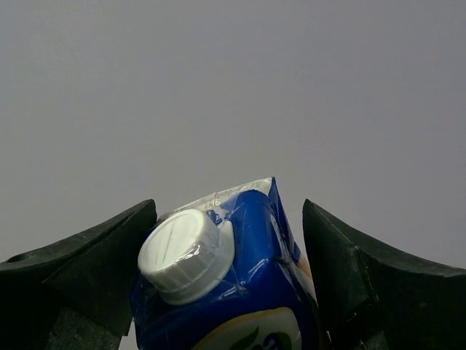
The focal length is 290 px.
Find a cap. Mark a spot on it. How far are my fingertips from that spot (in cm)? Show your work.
Where the fingertips would meet: pixel (228, 209), depth ≈ 14.9 cm
Cap: pixel (185, 258), depth ≈ 8.9 cm
Ahead = object depth − fingertip depth = 8.9 − 14.9 = -6.0 cm
Right of the fingertips ≈ -1.1 cm
Down from the fingertips ≈ 0.8 cm
Distance = √(ahead² + right² + down²) = √((-6.0)² + (-1.1)² + 0.8²) = 6.2 cm
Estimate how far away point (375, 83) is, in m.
0.295
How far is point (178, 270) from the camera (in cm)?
9.0
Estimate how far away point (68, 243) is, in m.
0.089
